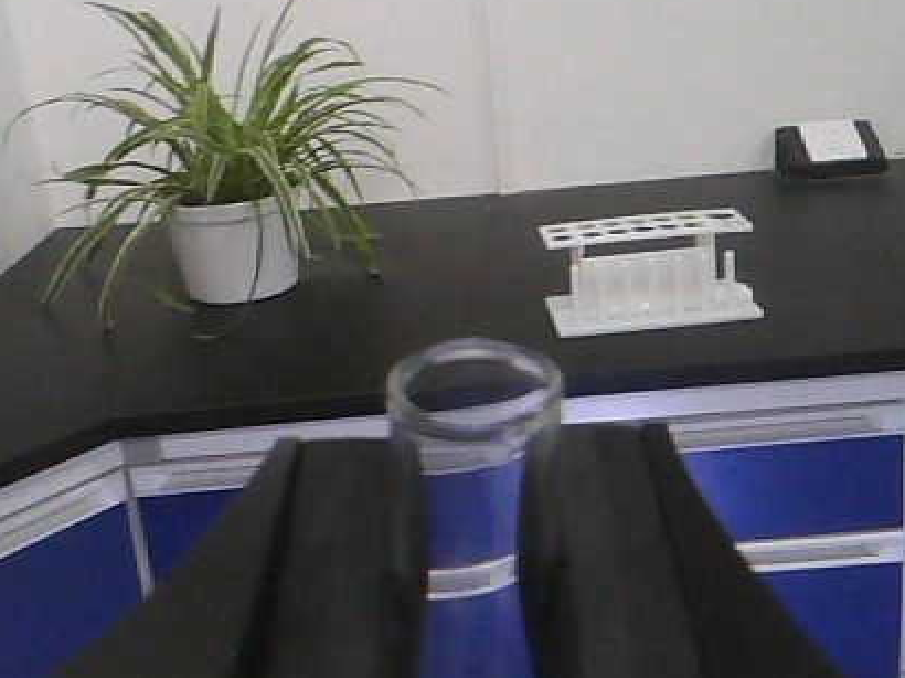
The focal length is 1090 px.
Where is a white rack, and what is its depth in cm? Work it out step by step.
Pixel: (663, 285)
Endpoints: (645, 214), (656, 328)
Size in the image = sqrt((656 - 645)^2 + (328 - 214)^2) = 115 px
Real size: about 12.3 cm
Depth = focal length * real size / size in the image = 1090 * 12.3 / 115 = 116.6 cm
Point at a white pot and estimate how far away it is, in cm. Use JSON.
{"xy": [237, 257], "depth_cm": 129.1}
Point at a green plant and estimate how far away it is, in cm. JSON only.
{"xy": [301, 124], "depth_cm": 131.6}
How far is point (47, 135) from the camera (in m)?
1.693
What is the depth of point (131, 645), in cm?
7.8
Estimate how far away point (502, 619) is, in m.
0.108
